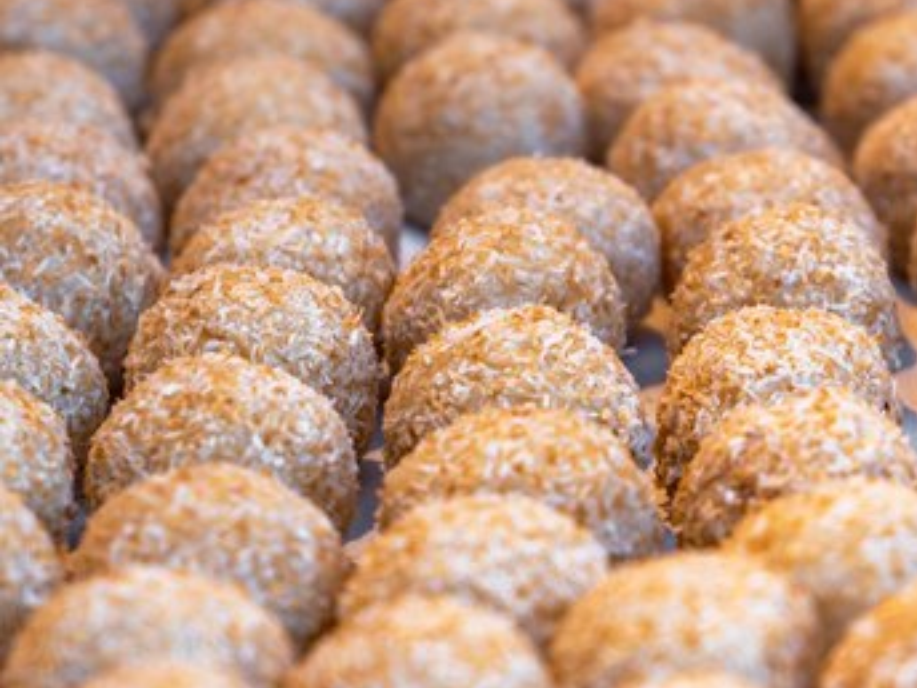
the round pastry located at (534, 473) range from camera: 29 in
